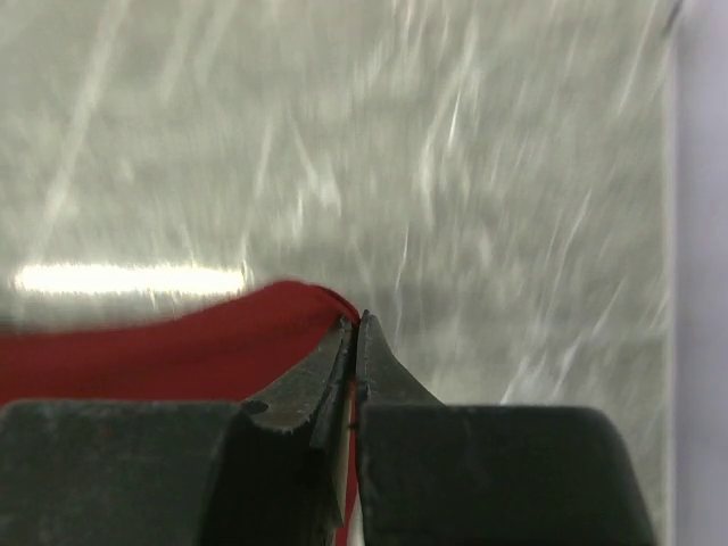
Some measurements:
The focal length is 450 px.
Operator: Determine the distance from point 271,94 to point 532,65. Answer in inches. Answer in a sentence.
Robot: Taking depth into account, point 271,94 and point 532,65 are 6.3 inches apart.
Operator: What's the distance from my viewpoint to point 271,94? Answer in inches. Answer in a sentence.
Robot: Seen from the camera, point 271,94 lies at a depth of 10.5 inches.
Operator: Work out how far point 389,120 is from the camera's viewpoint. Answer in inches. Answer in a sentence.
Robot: Point 389,120 lies at roughly 10.5 inches from the camera.
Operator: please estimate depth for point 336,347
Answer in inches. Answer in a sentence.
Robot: Point 336,347 has a depth from the camera of 4.4 inches.
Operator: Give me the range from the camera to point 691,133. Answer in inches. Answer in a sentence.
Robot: The distance from the camera to point 691,133 is 10.7 inches.
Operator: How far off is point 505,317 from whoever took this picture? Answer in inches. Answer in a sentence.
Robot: Along the camera's viewing axis, point 505,317 is 10.4 inches out.
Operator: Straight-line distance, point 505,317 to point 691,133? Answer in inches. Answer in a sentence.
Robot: The straight-line distance between point 505,317 and point 691,133 is 6.4 inches.
